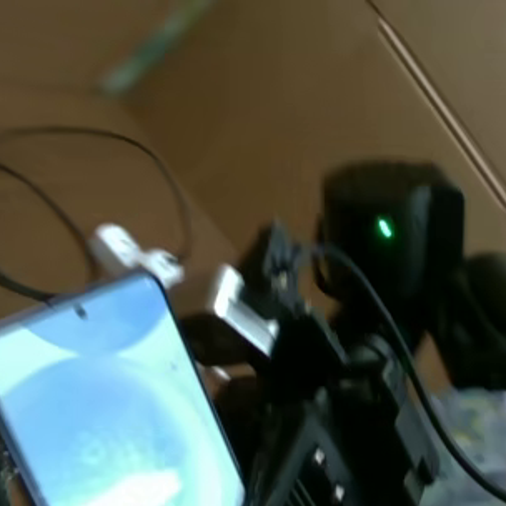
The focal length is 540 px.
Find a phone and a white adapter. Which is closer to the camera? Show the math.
Phone: at (84, 372), depth ~ 15.7 cm
White adapter: at (122, 257), depth ~ 63.9 cm
Compare the depths: 15.7 < 63.9
Closer: phone
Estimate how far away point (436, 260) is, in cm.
28.6
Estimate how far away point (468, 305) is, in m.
0.296
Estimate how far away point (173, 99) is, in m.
0.998
